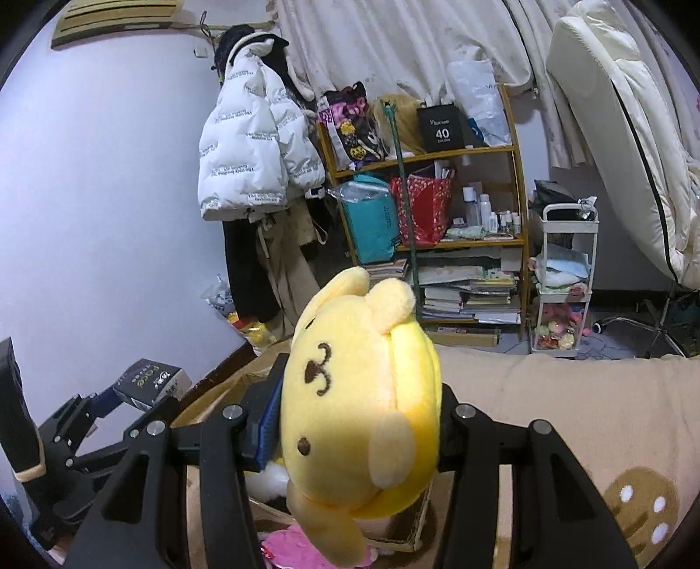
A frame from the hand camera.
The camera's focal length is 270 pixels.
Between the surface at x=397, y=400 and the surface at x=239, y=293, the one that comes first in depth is the surface at x=397, y=400.
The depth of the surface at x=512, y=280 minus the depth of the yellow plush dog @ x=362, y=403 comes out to 82.3 centimetres.
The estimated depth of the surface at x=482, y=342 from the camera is 102.4 centimetres.
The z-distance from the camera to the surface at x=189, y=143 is 99.0 centimetres.
